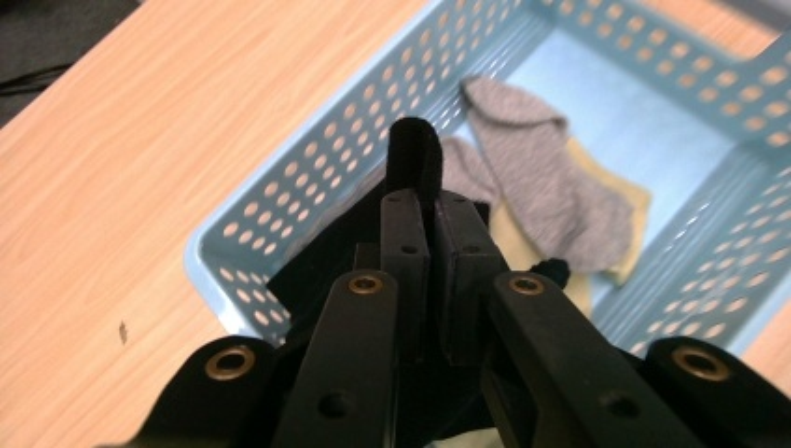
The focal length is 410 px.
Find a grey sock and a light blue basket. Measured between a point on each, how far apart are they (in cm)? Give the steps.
Grey sock: pixel (571, 213), depth ~ 23.8 cm
Light blue basket: pixel (676, 111), depth ~ 26.8 cm
Difference in the image plane ~ 10.9 cm
Depth difference = 26.8 - 23.8 = 3.0 cm
Total distance = sqrt(difference in the image plane**2 + depth difference**2) = sqrt(10.9**2 + 3.0**2) = 11.3 cm
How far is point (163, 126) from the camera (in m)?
0.321
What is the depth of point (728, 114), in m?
0.248
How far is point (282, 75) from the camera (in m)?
0.318
